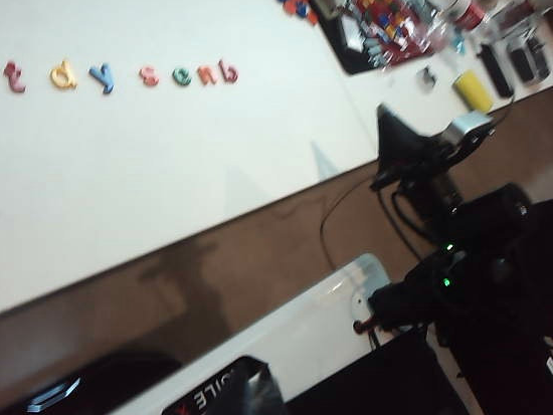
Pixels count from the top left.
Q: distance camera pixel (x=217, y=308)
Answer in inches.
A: 52.9 inches
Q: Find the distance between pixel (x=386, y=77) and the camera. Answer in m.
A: 0.887 meters
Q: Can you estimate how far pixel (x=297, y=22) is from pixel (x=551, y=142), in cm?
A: 320.2 centimeters
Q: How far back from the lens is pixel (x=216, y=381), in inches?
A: 19.3 inches
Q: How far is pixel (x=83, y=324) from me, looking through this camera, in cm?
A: 112.8 centimeters
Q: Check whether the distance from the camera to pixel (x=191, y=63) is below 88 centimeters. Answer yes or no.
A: yes
